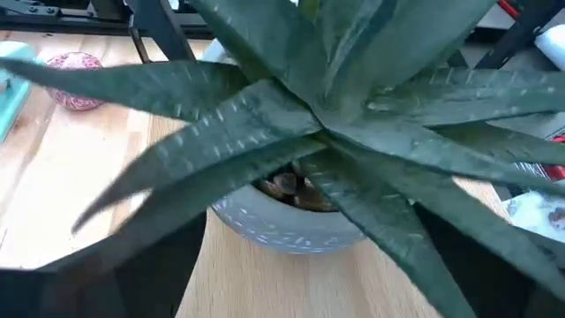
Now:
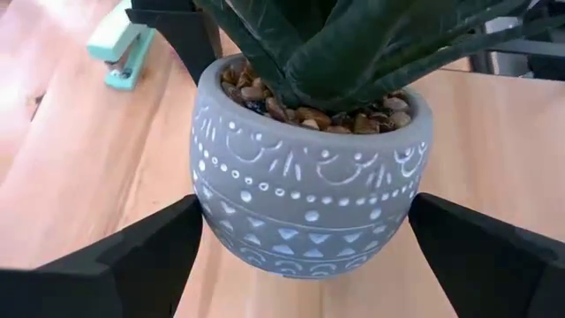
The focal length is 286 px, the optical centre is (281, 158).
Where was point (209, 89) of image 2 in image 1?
moved
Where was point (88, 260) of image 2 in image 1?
on the gripper
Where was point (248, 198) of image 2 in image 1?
moved
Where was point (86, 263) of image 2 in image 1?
on the gripper
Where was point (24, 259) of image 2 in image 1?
out of view
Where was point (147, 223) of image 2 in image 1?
on the gripper
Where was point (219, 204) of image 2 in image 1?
moved
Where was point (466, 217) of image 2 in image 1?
on the gripper
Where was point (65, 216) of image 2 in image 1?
out of view
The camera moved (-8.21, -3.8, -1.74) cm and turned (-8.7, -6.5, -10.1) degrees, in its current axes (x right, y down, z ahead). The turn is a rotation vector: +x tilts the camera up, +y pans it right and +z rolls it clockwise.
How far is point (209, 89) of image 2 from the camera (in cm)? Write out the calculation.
In image 1: it moved, so can't triangulate
Depth by eye ≈ 8.9 cm
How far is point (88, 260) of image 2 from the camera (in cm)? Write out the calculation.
In image 1: it moves with the camera, so can't triangulate
Depth by eye ≈ 5.9 cm
